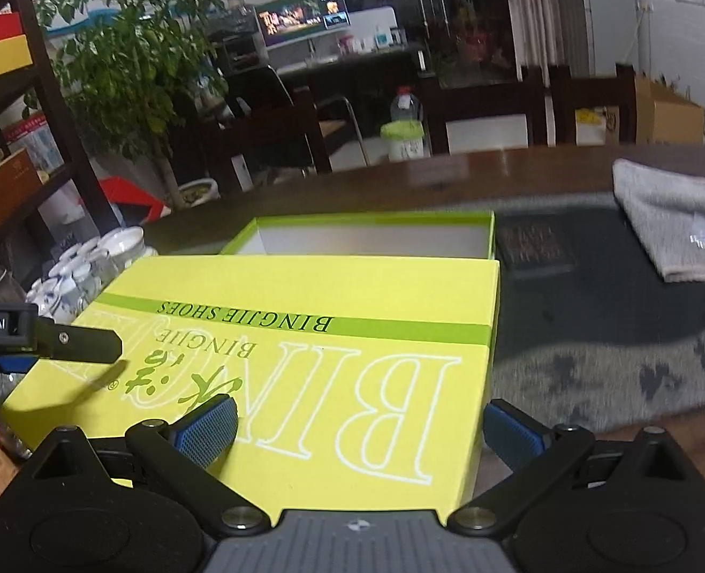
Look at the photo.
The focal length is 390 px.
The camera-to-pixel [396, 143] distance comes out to 2315 millimeters.
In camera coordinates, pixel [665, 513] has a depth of 42 millimeters.
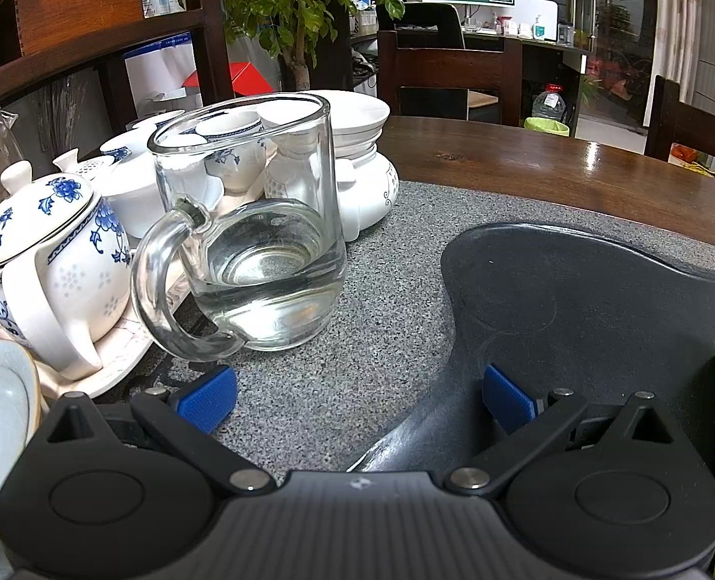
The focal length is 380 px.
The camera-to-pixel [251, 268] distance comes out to 134 millimeters.
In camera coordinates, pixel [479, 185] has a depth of 282 millimeters.
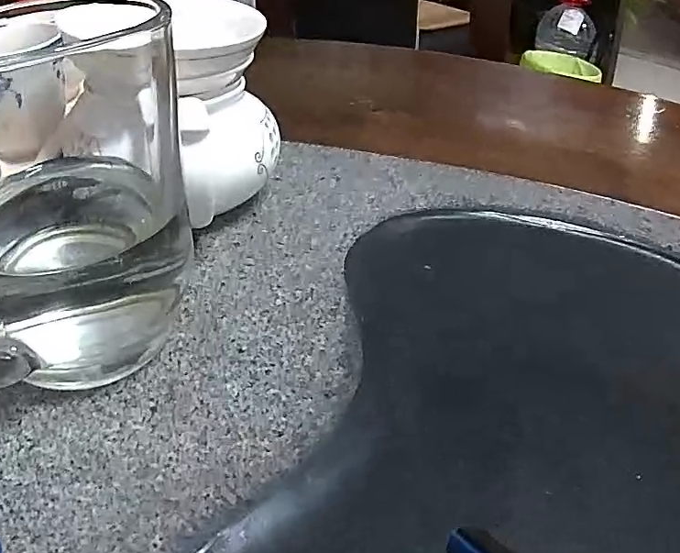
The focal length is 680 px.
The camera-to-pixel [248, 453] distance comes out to 171 millimeters.
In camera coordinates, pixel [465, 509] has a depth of 162 millimeters.
